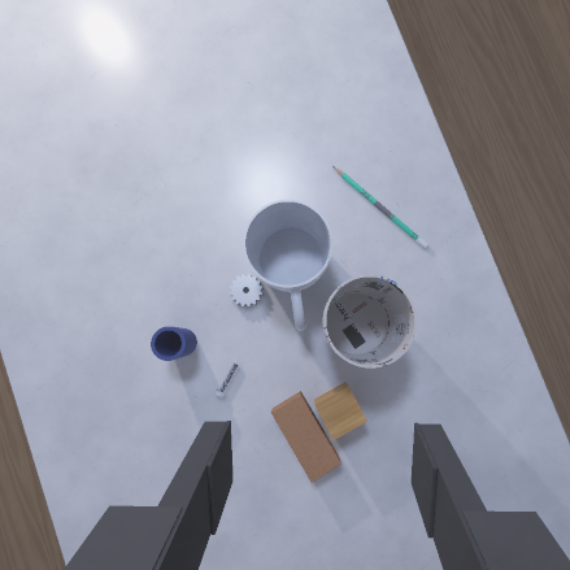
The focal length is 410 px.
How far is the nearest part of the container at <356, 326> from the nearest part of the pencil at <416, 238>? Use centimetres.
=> 8.0 centimetres
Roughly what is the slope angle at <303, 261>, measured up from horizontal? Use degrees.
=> 0°
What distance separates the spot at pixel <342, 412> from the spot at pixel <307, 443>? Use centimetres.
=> 5.1 centimetres
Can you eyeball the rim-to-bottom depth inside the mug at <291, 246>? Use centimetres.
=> 8.2 centimetres
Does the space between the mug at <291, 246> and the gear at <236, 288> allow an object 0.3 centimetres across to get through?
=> Yes
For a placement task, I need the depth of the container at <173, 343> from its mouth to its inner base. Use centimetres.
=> 4.5 centimetres
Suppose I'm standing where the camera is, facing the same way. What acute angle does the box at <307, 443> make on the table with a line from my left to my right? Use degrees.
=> 60°
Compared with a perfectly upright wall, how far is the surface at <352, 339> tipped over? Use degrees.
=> 90°
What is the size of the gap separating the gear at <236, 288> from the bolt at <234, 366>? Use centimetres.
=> 6.1 centimetres
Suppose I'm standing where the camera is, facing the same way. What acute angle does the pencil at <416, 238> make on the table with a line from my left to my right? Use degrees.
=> 42°
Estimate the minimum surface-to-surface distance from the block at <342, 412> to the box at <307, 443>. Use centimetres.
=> 0.6 centimetres
